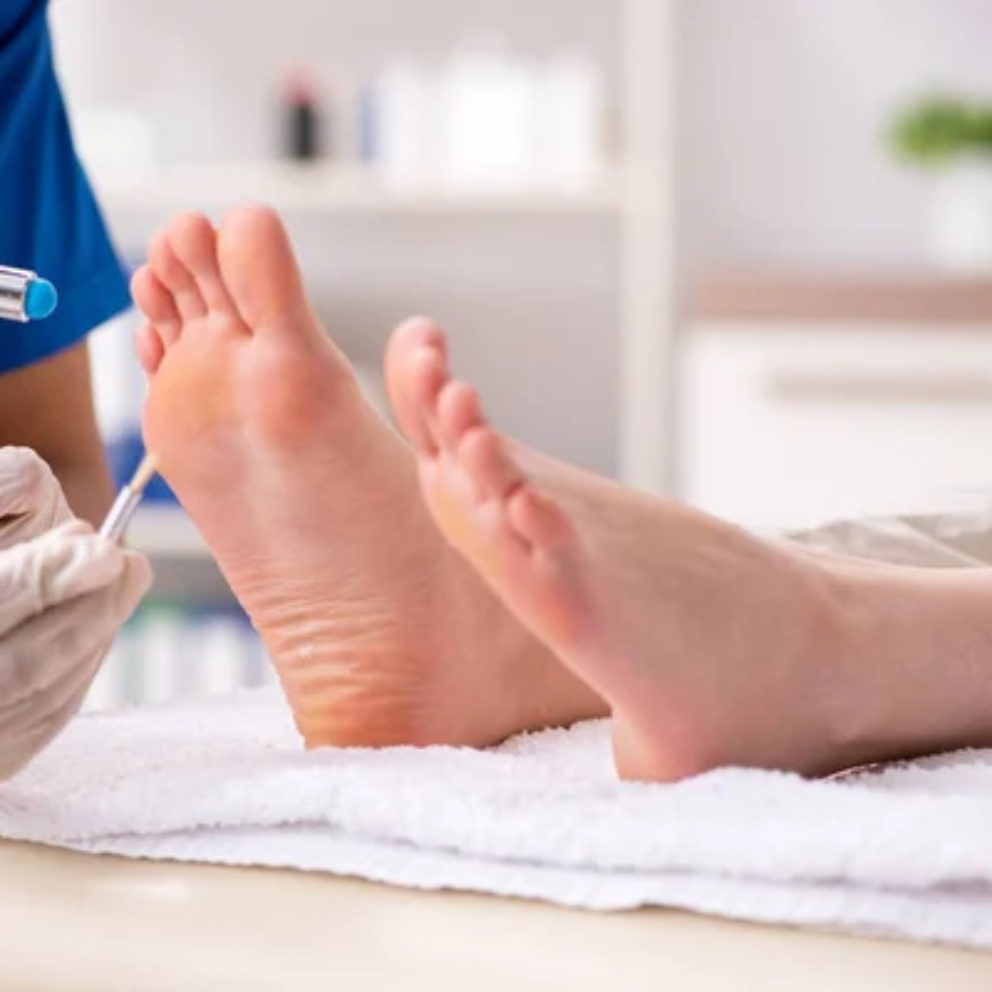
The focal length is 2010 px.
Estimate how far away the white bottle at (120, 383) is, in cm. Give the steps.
Edges: (112, 319), (122, 439)
Physical size ≈ 18.0 cm
Size in the image = √((122 - 112)² + (439 - 319)²) = 120 px
Depth = focal length × physical size / size in the image = 2010 × 18.0 / 120 = 301.5 cm
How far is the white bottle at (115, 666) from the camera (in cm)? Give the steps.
Edges: (134, 624), (89, 713)
Physical size ≈ 15.0 cm
Size in the image = √((134 - 89)² + (713 - 624)²) = 100 px
Depth = focal length × physical size / size in the image = 2010 × 15.0 / 100 = 301.5 cm
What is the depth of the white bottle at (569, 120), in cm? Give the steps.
Edges: (573, 54), (570, 183)
Physical size ≈ 19.1 cm
Size in the image = √((573 - 570)² + (183 - 54)²) = 129 px
Depth = focal length × physical size / size in the image = 2010 × 19.1 / 129 = 297.6 cm
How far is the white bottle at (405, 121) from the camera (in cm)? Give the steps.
Edges: (403, 60), (400, 182)
Physical size ≈ 18.4 cm
Size in the image = √((403 - 400)² + (182 - 60)²) = 122 px
Depth = focal length × physical size / size in the image = 2010 × 18.4 / 122 = 303.1 cm
